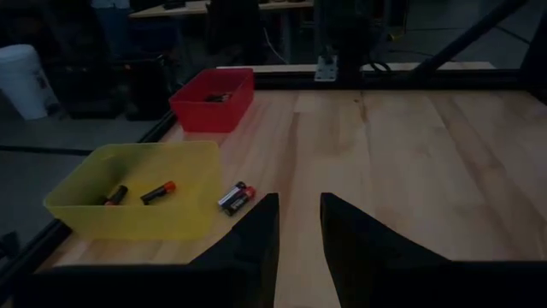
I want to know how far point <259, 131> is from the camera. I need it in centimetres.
around 53 centimetres
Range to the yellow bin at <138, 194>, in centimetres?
around 41 centimetres
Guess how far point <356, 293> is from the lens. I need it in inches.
around 3 inches
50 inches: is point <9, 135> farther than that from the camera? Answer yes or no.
yes
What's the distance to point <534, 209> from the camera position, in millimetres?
around 330 millimetres
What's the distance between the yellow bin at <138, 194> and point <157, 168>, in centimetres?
around 5 centimetres
